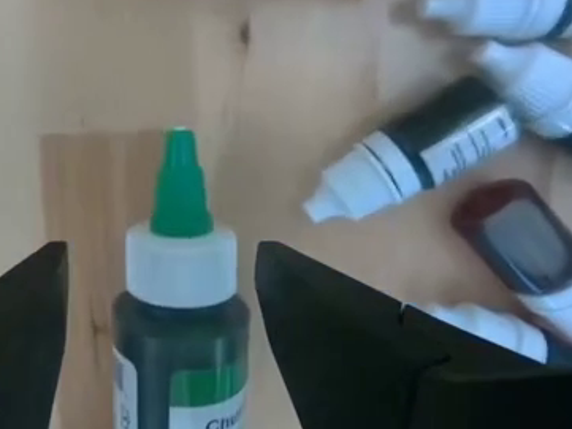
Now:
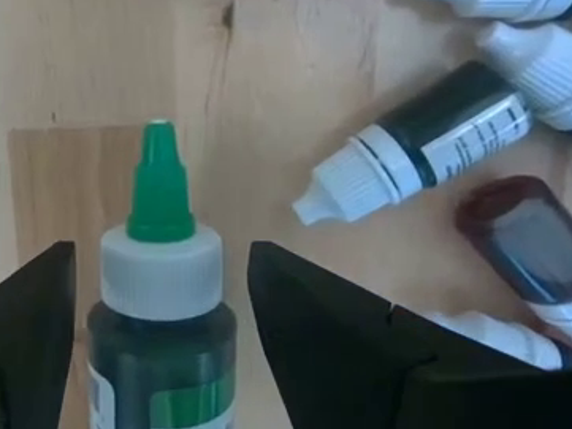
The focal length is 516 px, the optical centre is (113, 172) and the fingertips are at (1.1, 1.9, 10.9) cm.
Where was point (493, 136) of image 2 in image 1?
[485, 143]
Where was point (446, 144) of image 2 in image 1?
[442, 150]
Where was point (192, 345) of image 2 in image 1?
[209, 331]
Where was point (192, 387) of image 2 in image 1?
[209, 368]
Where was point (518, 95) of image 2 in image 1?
[508, 106]
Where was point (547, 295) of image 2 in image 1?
[533, 287]
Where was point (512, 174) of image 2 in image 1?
[502, 178]
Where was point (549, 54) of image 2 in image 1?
[534, 70]
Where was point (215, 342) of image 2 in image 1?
[231, 328]
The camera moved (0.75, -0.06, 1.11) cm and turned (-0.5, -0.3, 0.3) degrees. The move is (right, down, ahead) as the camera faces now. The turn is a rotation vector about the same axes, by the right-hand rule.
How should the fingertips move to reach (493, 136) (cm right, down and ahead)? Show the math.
Same point in image 1: (485, 143)
Lens distortion: small
With the camera's turn undone = (485, 143) rotated by (0.5, 0.3, -0.3) degrees = (489, 136)
Shift in x = 489 - 493 = -4 px, too small to triangulate
Depth ~ 10.2 cm
Right of the camera = (x - centre x) * depth / focal length = (493 - 113) * 10.2 / 516 = 7.5 cm
Down from the camera = (y - centre y) * depth / focal length = (136 - 172) * 10.2 / 516 = -0.7 cm
From the fingertips = (right, down, depth) - fingertips = (7.5, -0.7, 10.2) - (1.1, 1.9, 10.9) = (6.4, -2.6, -0.7) cm
Between the fingers? no
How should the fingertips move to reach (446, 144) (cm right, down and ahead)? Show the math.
Same point in image 1: (442, 150)
Lens distortion: small
With the camera's turn undone = (442, 150) rotated by (0.5, 0.3, -0.3) degrees = (446, 144)
Shift in x = 446 - 446 = 0 px, too small to triangulate
Depth ~ 10.3 cm
Right of the camera = (x - centre x) * depth / focal length = (446 - 113) * 10.3 / 516 = 6.6 cm
Down from the camera = (y - centre y) * depth / focal length = (144 - 172) * 10.3 / 516 = -0.6 cm
From the fingertips = (right, down, depth) - fingertips = (6.6, -0.6, 10.3) - (1.1, 1.9, 10.9) = (5.5, -2.5, -0.6) cm
Between the fingers? no
